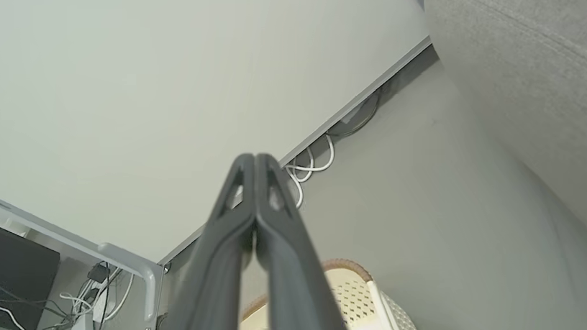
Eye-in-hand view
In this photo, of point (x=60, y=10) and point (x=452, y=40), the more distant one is point (x=60, y=10).
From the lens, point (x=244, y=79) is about 69.3cm away.
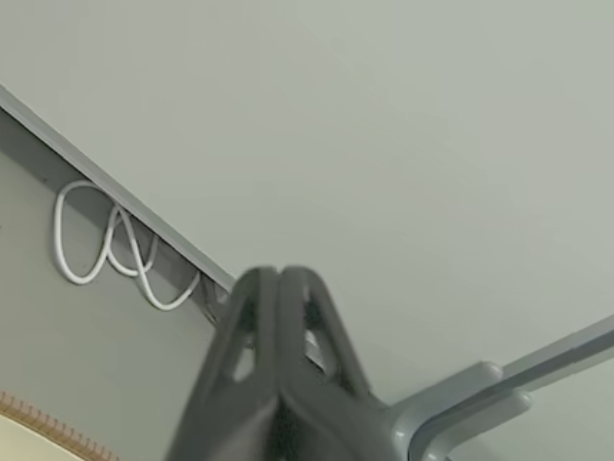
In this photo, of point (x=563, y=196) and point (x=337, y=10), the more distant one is point (x=563, y=196).
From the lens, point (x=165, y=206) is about 77.8cm away.
